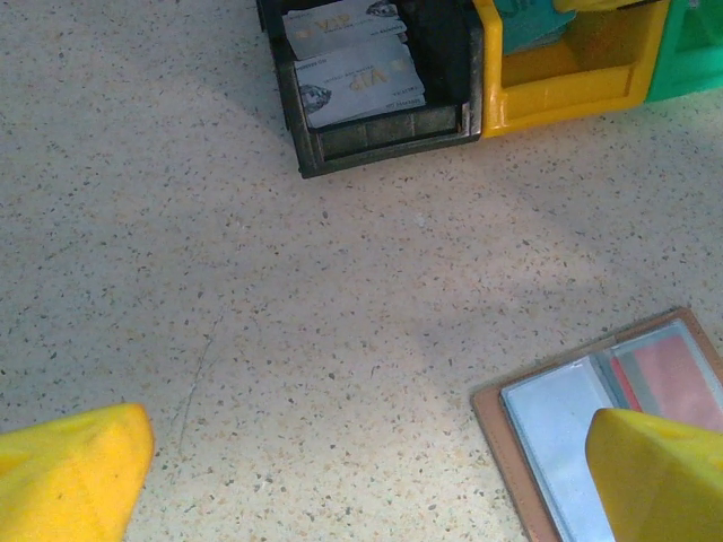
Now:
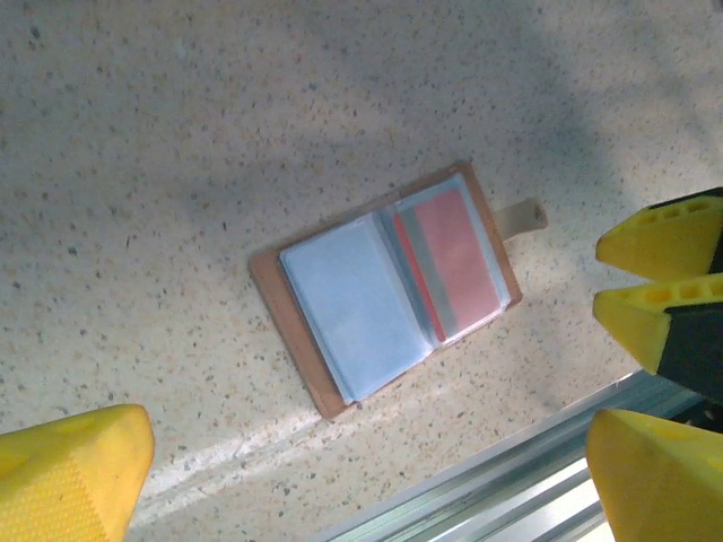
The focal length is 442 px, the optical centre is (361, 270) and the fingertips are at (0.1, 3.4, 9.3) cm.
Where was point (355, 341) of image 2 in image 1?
[579, 490]
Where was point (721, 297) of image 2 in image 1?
out of view
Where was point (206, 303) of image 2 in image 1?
[432, 431]
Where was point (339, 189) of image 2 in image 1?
[553, 332]
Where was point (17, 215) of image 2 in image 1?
[298, 345]
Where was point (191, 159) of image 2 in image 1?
[425, 304]
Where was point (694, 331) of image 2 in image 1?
out of view
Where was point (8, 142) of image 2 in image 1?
[299, 291]
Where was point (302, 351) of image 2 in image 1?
[522, 492]
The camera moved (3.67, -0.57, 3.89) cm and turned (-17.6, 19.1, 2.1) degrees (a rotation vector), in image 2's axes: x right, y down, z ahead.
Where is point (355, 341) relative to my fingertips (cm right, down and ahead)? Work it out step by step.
In image 1: (579, 490)
Lens distortion: small
Corrected for the turn = (579, 490) rotated by (17.6, -19.1, -2.1) degrees = (409, 322)
Shift in x = 409 − 355 = 54 px
Pixels from centre = 409 − 361 = 48 px
Depth = (focal length × move right − pixels from centre × move ahead) / shift = (442 × 3.67 − 48 × 3.89) / 54 = (1622.14 − 186.72) / 54 = 1435.42 / 54 = 26.6 cm
Right of the camera = (x − centre x) × depth / focal length = (355 − 361) × 26.6 / 442 = -0.4 cm
Down from the camera = (y − centre y) × depth / focal length = (341 − 270) × 26.6 / 442 = 4.3 cm
From the fingertips = (right, down, depth) − fingertips = (-0.4, 4.3, 26.6) − (0.1, 3.4, 9.3) = (-0.5, 0.9, 17.3) cm
Between the fingers? no
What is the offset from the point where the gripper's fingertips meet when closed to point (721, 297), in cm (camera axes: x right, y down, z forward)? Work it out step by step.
In image 1: out of view, so can't triangulate
Depth ≈ 17.9 cm
Right of the camera ≈ 14.8 cm
Down from the camera ≈ 1.1 cm
From the fingertips = (right, down, depth) − fingertips = (14.8, 1.1, 17.9) − (0.1, 3.4, 9.3) = (14.7, -2.3, 8.6) cm
Between the fingers? no
